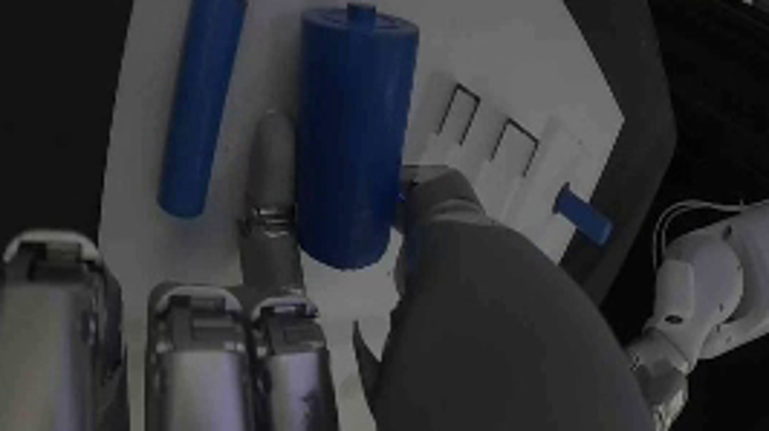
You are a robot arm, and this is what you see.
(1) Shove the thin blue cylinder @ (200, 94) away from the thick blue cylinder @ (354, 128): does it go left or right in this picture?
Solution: left
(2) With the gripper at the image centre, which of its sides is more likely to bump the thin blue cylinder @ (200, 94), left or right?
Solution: left
